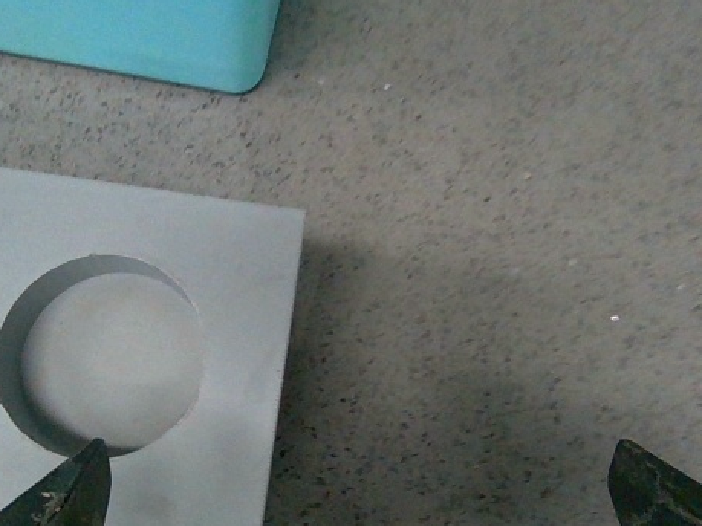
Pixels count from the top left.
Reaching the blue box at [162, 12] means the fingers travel 5.4 centimetres left, 5.7 centimetres up and 15.2 centimetres forward.
